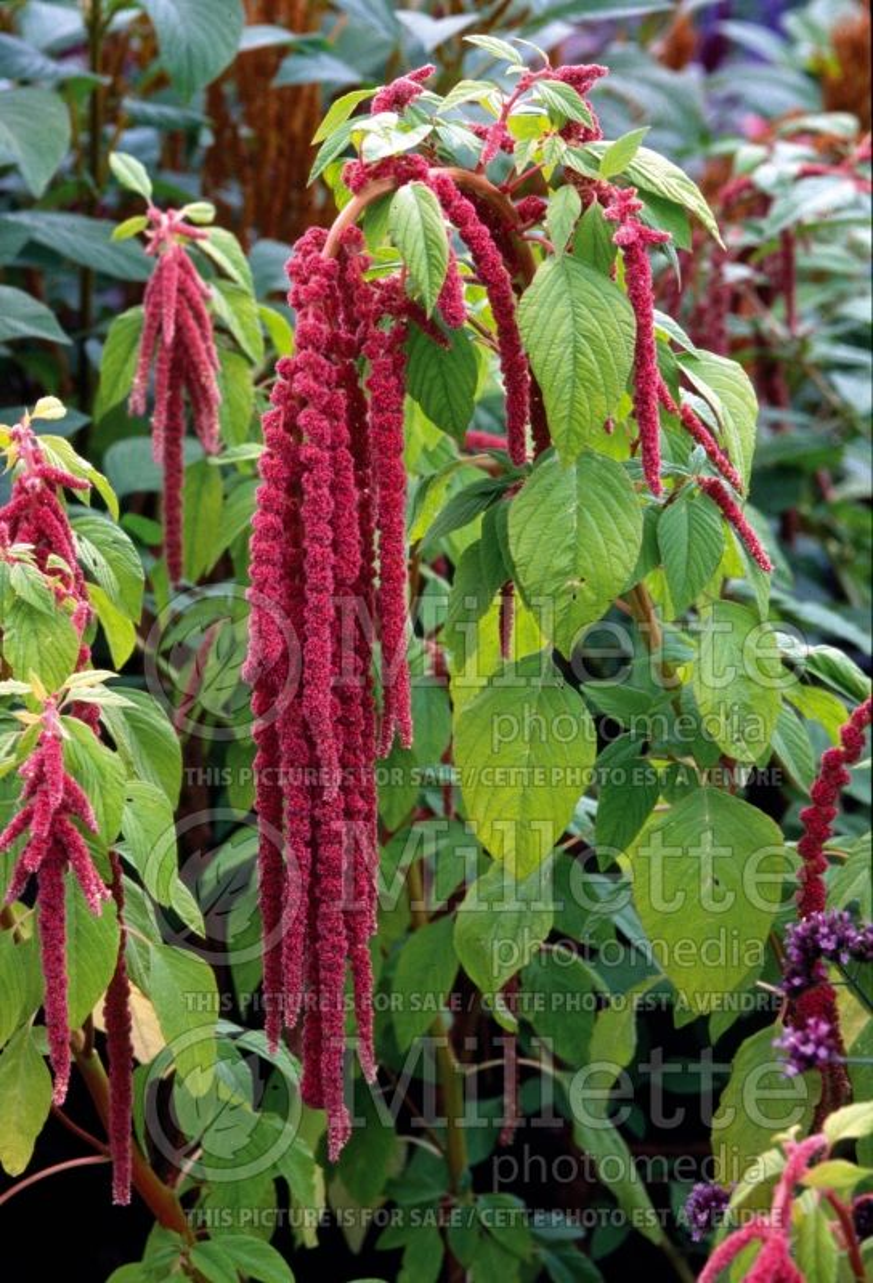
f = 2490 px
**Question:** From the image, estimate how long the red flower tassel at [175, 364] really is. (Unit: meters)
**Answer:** 0.22

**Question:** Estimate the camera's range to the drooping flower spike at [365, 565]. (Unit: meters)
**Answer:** 1.21

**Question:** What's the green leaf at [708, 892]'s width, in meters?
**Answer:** 0.08

